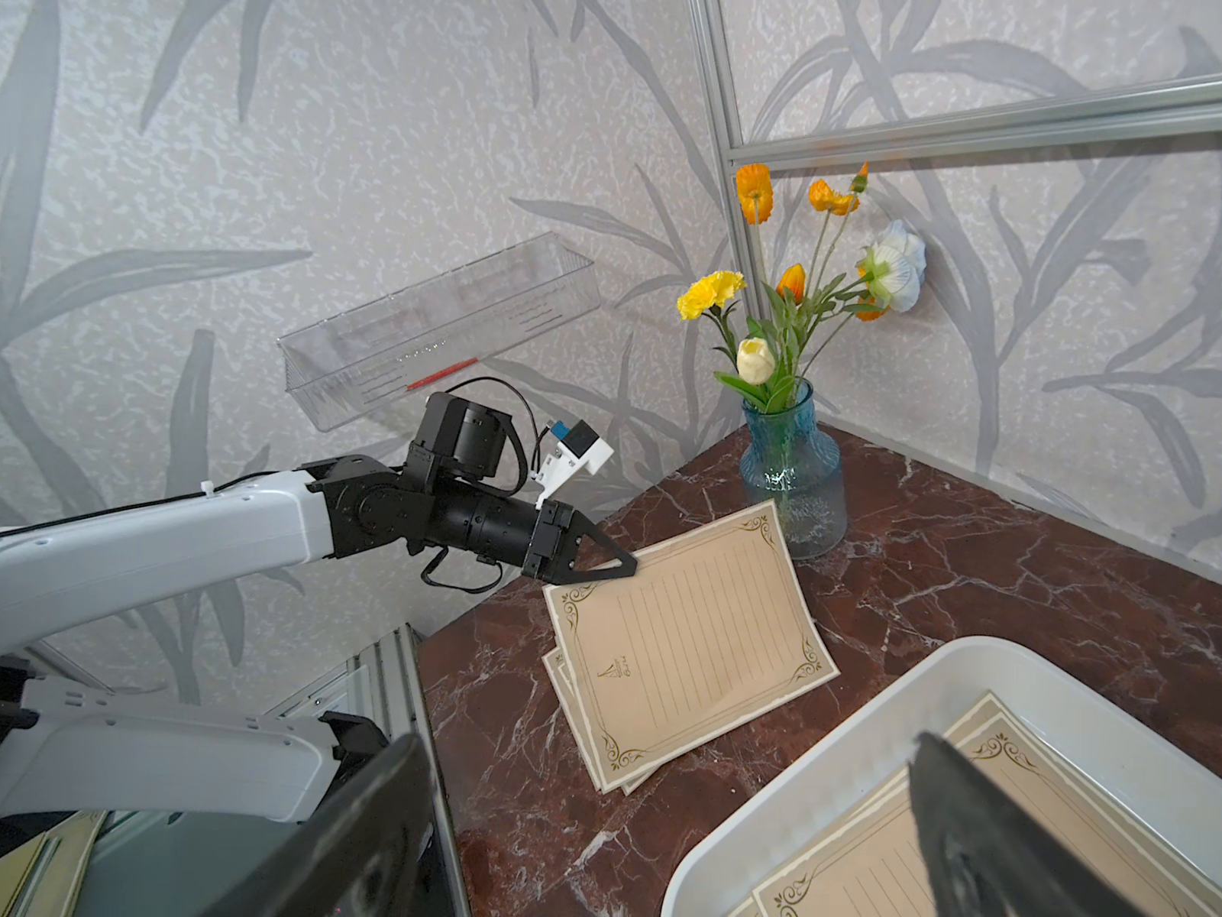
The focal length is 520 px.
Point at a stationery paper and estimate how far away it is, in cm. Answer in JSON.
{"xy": [690, 644], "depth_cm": 52.5}
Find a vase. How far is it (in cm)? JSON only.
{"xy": [792, 456], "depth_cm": 59.5}
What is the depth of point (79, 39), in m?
0.45
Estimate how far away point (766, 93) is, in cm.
69.7
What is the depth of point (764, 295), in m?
0.88
